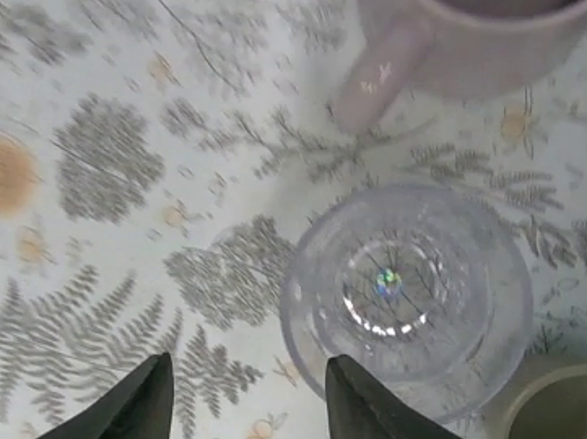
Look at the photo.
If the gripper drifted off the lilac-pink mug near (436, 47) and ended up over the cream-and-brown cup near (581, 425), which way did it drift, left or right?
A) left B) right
B
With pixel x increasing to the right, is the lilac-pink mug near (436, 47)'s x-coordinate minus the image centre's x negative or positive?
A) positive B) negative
A
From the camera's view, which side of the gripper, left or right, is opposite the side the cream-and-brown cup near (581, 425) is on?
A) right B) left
B
